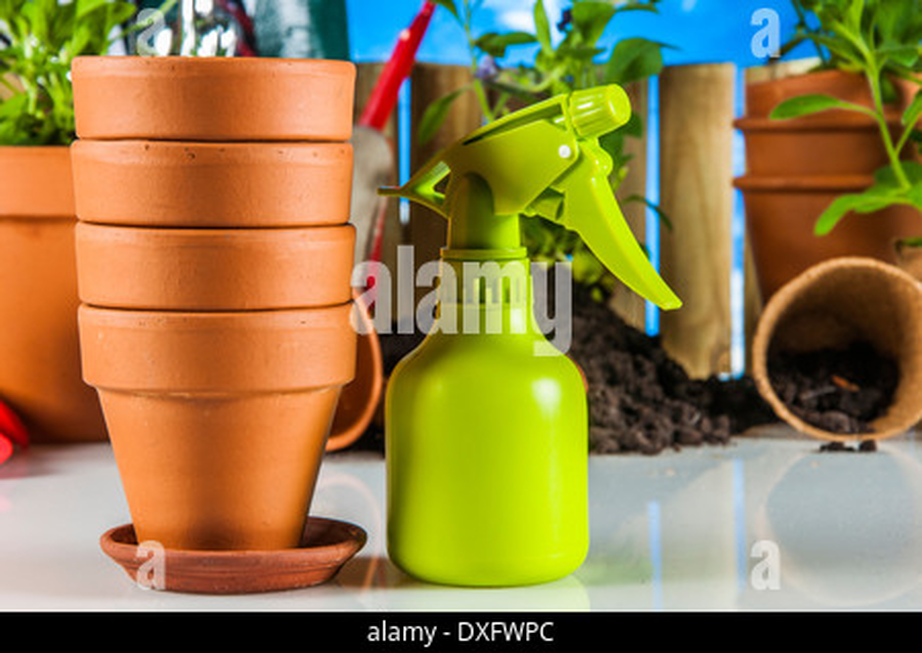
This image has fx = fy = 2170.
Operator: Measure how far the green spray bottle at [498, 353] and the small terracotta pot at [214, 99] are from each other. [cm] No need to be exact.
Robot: 14 cm
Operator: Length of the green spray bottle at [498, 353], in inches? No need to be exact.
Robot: 7 in
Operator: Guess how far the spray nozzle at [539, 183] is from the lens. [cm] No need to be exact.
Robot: 79 cm
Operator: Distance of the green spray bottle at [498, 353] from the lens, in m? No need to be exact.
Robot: 0.80 m
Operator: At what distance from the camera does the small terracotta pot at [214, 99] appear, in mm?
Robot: 771 mm
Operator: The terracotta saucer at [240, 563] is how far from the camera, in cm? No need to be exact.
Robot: 80 cm
